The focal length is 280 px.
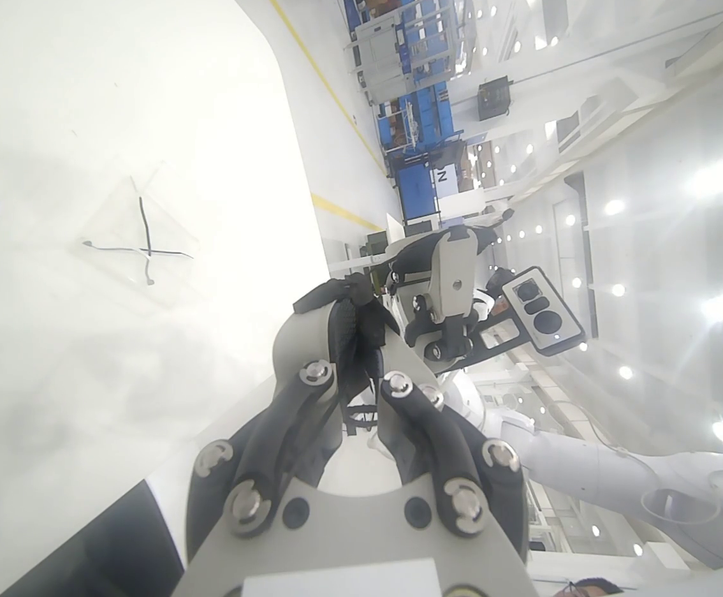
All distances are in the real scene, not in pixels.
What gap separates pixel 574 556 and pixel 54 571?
7.135 meters

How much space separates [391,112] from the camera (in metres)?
5.278

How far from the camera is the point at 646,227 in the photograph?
4.264 meters

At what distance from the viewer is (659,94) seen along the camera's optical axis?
13.146 feet

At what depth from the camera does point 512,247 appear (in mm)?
6621

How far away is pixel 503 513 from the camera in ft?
0.202

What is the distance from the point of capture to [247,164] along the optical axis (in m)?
0.446

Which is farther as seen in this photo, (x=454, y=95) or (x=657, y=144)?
(x=454, y=95)

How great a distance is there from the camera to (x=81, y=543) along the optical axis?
18.9 cm

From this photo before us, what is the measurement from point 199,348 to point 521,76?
6.224 metres

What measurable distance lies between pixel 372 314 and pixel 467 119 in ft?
20.462

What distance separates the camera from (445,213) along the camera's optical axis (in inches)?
246.83

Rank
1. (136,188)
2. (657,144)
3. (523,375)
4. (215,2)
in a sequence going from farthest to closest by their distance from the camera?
(523,375), (657,144), (215,2), (136,188)

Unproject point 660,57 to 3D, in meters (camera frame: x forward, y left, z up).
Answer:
(3.975, -4.082, 3.272)

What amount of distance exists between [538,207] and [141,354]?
7.387m

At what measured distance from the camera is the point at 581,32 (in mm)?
4346

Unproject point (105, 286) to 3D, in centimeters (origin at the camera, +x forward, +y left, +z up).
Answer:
(23.4, 20.8, 0.9)

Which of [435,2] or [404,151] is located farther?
[404,151]

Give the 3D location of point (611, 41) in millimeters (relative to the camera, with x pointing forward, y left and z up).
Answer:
(4131, -3531, 3608)

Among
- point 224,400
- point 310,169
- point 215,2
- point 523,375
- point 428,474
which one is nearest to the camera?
point 428,474

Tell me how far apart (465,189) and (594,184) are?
87.87 inches

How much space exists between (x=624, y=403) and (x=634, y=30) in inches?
216.22

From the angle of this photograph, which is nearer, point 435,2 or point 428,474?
point 428,474
